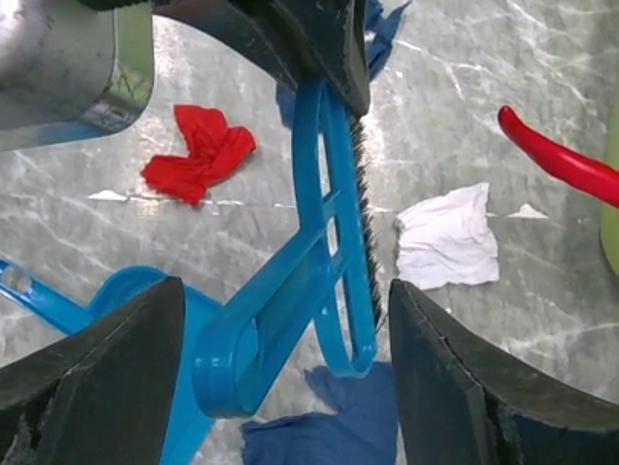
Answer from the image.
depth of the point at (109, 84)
Its depth is about 6.3 cm.
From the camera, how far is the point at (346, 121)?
Estimated at 19.7 cm.
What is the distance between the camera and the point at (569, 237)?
The depth is 42.9 cm.
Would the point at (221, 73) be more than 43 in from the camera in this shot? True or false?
false
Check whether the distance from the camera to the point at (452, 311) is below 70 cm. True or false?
true
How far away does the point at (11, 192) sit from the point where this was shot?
The camera is 42.8 cm from the point at (11, 192).
